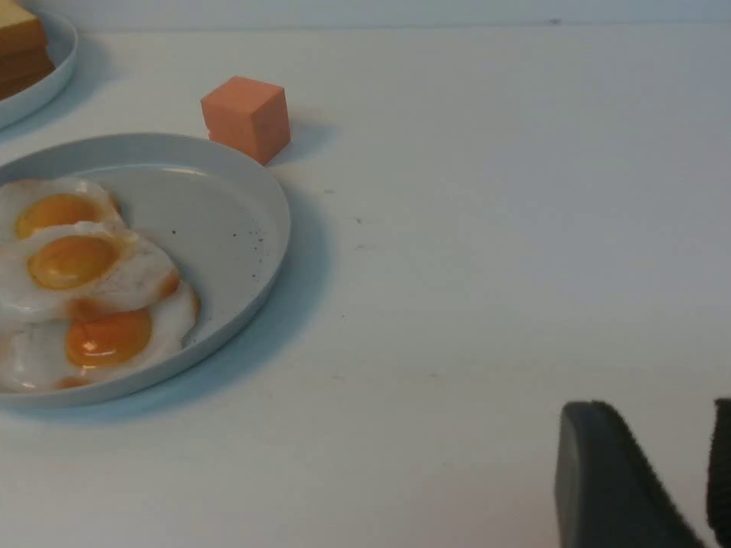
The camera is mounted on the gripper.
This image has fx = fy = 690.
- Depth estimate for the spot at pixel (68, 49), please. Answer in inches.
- 20.3 in
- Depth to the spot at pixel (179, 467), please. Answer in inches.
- 10.5 in
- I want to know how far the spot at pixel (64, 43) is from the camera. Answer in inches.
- 20.5 in
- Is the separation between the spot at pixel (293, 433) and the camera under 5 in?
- no
